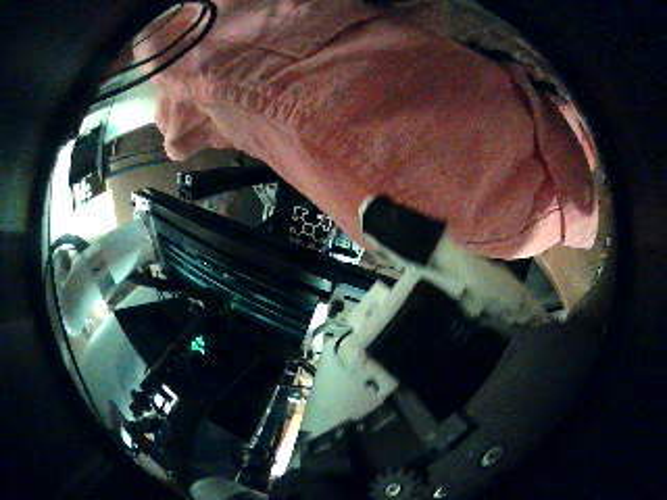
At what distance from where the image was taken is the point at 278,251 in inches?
6.58

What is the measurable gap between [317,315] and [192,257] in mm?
213

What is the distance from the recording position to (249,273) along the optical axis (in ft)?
0.586

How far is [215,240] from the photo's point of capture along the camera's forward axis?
6.55 inches

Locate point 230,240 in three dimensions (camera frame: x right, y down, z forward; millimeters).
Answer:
(-111, -6, 161)

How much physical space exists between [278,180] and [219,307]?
1.301 ft

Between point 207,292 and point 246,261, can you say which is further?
point 207,292

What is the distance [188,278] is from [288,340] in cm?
22.1

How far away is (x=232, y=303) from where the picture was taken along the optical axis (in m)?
0.222

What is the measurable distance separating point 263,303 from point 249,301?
0.027 meters

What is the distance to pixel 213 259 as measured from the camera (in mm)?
185

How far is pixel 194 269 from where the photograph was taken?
21.2cm

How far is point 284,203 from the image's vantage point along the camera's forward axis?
52.9 cm

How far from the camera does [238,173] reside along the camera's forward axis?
294 mm

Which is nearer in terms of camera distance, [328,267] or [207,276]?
[328,267]

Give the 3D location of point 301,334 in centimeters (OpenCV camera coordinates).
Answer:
(-4.0, 13.2, 21.3)

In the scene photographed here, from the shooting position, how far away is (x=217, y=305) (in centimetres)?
23.7

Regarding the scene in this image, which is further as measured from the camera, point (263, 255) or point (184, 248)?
point (184, 248)

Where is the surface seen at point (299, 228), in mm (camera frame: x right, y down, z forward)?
(-35, -21, 188)

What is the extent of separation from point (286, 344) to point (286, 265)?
0.550ft

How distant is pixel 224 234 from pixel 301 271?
104 mm
